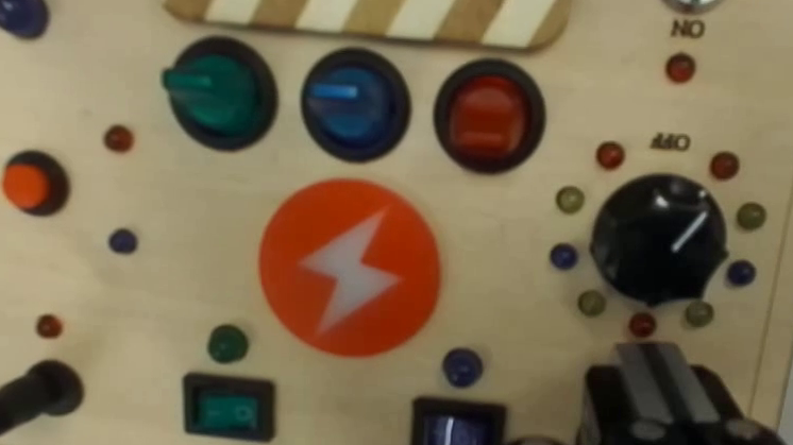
- Which direction word would guide someone correctly about where the black dial @ (659,238) is relative to the green rocker switch @ (229,407), right or left?
- Right
- Suppose the black dial @ (659,238) gets flicked horizontally so it crosses the whole picture before leaving. Does it go right or left?
- Left
- Does a push to the right in the image carry the green rocker switch @ (229,407) away from or toward the blue rocker switch @ (457,434)?
- Toward
- If the screen darkens row by row starting at the bottom, which of the green rocker switch @ (229,407) or the black dial @ (659,238) goes dark first?
- The green rocker switch
